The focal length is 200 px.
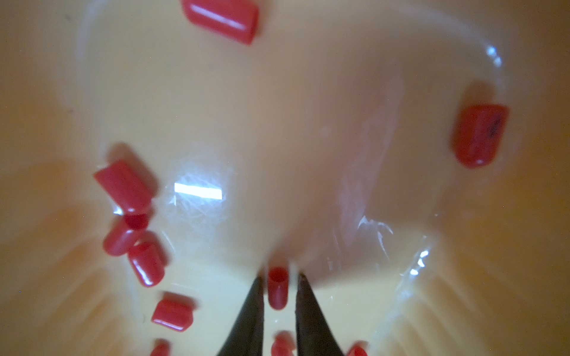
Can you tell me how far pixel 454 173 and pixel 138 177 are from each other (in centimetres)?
11.6

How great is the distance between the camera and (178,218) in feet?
0.262

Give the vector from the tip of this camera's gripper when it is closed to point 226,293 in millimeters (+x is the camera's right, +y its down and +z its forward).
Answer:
(-26, 3, 3)

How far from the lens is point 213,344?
115 mm

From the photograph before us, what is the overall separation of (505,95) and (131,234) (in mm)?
135

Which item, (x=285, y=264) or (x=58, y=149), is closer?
(x=58, y=149)

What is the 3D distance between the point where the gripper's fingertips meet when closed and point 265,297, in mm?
11

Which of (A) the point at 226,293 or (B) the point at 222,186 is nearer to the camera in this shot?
(B) the point at 222,186

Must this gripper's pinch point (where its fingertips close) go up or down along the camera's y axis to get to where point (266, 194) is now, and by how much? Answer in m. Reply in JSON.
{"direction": "up", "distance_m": 0.044}

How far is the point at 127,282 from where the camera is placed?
9.2 cm

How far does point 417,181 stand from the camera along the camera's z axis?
0.249 feet

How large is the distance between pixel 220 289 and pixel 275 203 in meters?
0.053

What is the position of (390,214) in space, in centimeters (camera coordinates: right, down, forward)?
(4.5, 1.5, 8.2)

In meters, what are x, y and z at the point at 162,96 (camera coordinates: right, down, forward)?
(-0.036, -0.022, 0.062)

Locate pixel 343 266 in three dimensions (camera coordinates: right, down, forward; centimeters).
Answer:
(3.0, 4.0, 9.3)

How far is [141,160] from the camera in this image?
0.230 ft

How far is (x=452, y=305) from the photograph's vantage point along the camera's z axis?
0.084 metres

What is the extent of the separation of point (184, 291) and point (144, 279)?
0.021 metres

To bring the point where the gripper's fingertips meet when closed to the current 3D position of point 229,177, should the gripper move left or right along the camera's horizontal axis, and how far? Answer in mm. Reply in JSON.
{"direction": "left", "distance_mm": 19}

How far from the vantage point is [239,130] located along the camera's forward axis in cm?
6.6

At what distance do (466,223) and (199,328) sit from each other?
13.5 cm

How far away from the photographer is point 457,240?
8.2 cm

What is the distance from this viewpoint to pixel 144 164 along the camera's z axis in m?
0.071

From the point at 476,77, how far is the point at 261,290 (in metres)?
0.102

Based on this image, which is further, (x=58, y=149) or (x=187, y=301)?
(x=187, y=301)
